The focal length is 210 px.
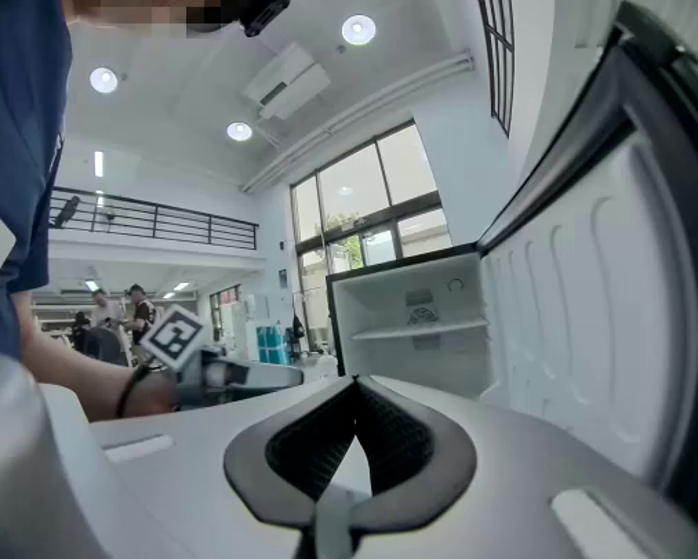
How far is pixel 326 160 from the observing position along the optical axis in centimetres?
443.0

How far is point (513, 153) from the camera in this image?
2.015m

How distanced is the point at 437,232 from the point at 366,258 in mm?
1442

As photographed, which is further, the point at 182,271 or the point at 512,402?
the point at 182,271

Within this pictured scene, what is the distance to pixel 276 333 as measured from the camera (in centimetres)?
386.4

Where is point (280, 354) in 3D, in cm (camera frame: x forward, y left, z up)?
(381.3, 131.4, -143.0)

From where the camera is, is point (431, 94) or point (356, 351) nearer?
point (356, 351)

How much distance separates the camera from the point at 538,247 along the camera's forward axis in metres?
0.166

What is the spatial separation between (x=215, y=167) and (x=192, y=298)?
12.478 feet

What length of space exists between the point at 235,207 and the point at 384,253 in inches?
153.27

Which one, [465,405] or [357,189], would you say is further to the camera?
[357,189]

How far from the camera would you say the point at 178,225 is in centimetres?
367.8

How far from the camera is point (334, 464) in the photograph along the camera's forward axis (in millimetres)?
83

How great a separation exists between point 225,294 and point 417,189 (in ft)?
18.887

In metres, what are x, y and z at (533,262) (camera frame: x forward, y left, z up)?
(0.184, -0.202, 0.018)

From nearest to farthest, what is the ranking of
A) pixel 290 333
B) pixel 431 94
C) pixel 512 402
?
pixel 512 402, pixel 431 94, pixel 290 333

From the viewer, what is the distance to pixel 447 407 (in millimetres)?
69

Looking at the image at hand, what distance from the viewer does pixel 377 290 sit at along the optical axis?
71.3 cm

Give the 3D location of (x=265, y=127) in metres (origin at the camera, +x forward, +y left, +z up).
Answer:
(3.784, 1.826, 3.272)

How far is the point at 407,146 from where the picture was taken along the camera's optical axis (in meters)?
3.448

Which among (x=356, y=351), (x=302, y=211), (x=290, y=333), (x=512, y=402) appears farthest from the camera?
(x=302, y=211)

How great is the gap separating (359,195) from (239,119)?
10.040 feet

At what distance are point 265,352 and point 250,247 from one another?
2689 millimetres
